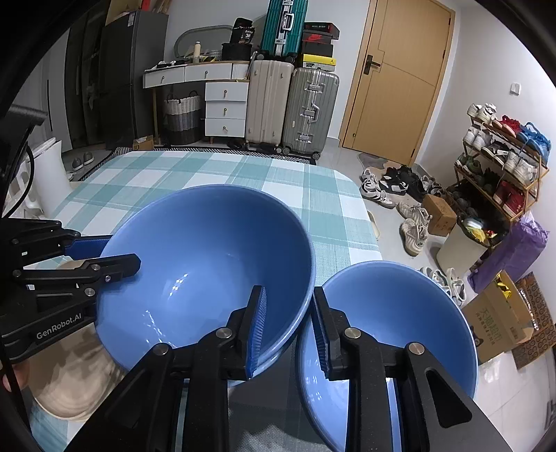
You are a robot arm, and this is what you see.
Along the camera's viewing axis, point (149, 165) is 47.0 centimetres out.
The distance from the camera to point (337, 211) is 42.1 centimetres.
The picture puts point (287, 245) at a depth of 18.5 centimetres.
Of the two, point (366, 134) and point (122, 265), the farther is point (366, 134).
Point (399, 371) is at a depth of 6.1 centimetres.
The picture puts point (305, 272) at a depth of 14.6 centimetres.
